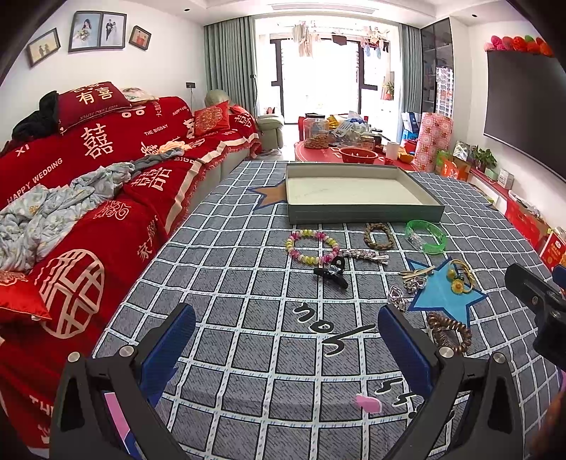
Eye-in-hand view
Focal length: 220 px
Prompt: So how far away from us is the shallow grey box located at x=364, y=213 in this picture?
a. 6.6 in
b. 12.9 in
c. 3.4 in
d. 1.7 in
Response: b. 12.9 in

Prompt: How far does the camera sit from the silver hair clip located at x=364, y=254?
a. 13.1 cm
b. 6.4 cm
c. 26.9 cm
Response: c. 26.9 cm

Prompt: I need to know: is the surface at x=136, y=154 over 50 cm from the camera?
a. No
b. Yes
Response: b. Yes

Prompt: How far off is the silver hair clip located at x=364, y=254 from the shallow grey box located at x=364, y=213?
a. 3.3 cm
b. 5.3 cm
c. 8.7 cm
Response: c. 8.7 cm

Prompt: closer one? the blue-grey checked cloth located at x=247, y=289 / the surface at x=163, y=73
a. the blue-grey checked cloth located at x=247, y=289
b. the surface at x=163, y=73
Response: a. the blue-grey checked cloth located at x=247, y=289

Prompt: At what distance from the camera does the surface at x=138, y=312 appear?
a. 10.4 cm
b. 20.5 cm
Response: b. 20.5 cm

